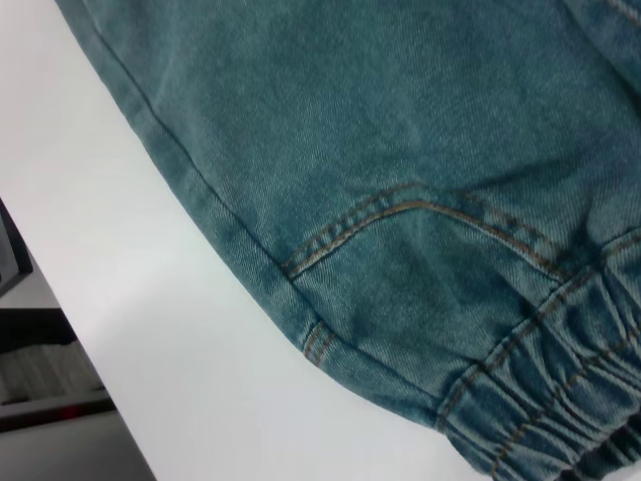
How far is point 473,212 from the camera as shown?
0.225 meters

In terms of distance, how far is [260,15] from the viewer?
0.278m

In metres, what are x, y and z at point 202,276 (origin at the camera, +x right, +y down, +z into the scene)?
(-0.056, 0.017, 0.289)

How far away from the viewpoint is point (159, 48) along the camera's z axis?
1.007ft

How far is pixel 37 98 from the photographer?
353 millimetres

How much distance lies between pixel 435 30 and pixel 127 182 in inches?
6.76

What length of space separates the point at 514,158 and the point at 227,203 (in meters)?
0.129

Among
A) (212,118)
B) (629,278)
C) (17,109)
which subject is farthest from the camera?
(17,109)

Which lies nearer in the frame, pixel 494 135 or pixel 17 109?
pixel 494 135

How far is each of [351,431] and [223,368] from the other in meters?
0.068

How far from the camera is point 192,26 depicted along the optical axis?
0.296m

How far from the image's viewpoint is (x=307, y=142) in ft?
0.859

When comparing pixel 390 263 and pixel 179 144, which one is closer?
pixel 390 263

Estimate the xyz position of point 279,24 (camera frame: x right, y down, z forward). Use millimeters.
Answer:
(-18, -95, 273)

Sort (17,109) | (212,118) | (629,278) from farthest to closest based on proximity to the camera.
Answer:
(17,109) → (212,118) → (629,278)

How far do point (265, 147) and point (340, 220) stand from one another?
1.97 inches

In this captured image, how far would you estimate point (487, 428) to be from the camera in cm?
21.9

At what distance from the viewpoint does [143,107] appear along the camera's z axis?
0.311 m

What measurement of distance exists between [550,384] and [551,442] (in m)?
0.019

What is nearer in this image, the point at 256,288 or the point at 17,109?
the point at 256,288

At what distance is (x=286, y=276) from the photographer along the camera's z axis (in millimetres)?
264

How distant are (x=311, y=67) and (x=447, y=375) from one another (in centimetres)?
13.9

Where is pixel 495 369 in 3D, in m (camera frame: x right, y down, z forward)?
(0.063, 0.046, 0.220)
